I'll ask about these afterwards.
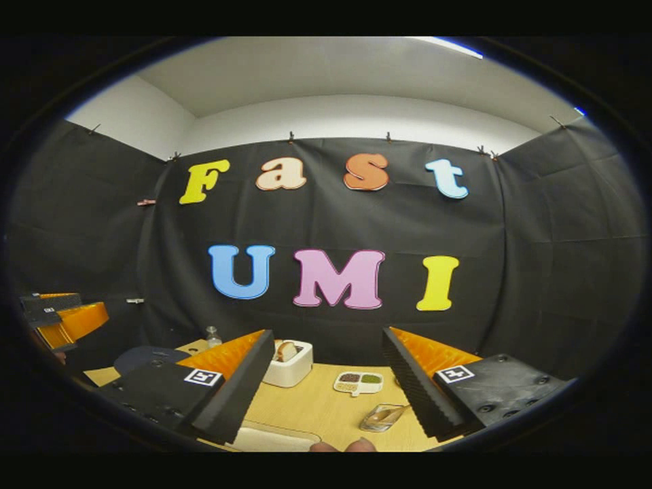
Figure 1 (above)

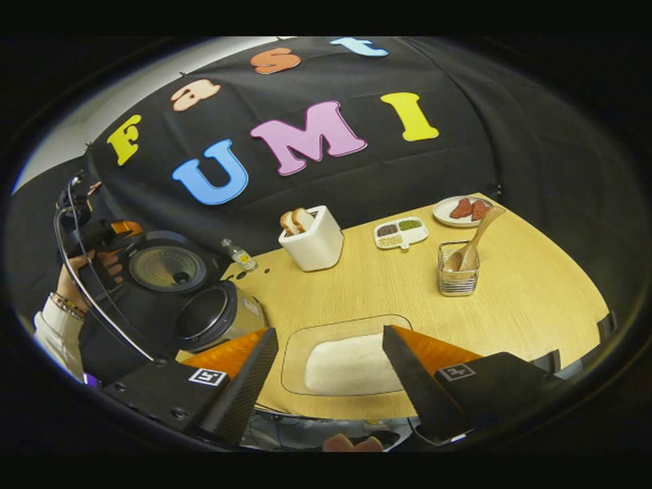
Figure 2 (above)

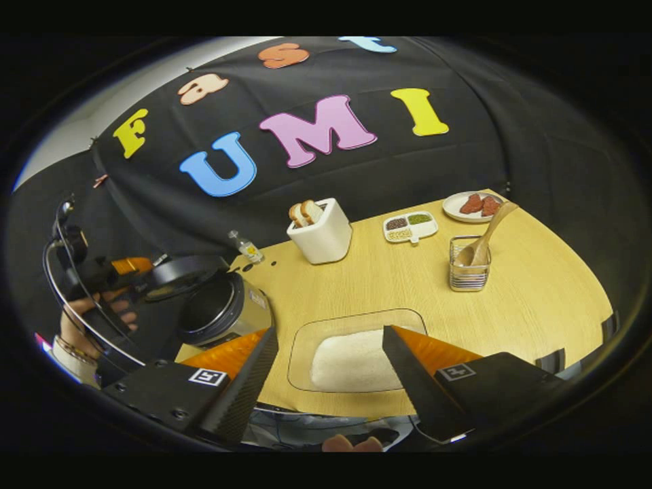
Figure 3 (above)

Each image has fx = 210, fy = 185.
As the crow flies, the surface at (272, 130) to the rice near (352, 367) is 834 millimetres.
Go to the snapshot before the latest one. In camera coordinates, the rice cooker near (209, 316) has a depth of 370 millimetres.
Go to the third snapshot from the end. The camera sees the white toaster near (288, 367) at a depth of 515 millimetres.
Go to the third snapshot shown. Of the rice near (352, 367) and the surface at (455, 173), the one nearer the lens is the rice near (352, 367).
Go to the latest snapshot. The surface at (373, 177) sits 735 millimetres from the camera.
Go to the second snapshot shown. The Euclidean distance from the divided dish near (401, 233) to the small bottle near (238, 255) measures 596 millimetres.
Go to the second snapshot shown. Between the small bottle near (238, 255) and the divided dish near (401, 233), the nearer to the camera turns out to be the divided dish.
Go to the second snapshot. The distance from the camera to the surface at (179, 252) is 396 millimetres.
